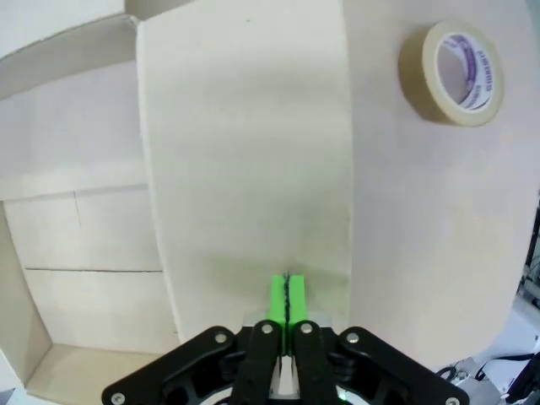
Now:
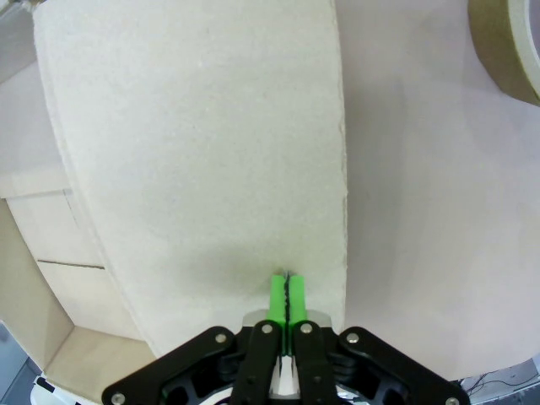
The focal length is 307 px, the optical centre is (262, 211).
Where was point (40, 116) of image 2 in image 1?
[66, 122]
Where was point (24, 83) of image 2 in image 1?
[53, 91]
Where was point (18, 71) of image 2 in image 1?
[49, 79]
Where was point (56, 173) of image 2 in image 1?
[71, 176]
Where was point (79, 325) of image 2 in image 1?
[58, 341]
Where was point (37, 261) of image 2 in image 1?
[24, 270]
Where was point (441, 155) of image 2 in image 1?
[386, 164]
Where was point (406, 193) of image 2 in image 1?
[362, 193]
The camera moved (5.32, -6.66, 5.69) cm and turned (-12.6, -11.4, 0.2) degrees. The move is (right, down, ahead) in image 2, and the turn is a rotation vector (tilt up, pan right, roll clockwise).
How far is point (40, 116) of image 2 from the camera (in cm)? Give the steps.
In image 1: (66, 122)
Lens distortion: too large to triangulate
Estimated depth ~ 22.6 cm
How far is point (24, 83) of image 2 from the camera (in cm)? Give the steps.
In image 1: (53, 91)
Lens distortion: too large to triangulate
Estimated depth ~ 21.3 cm
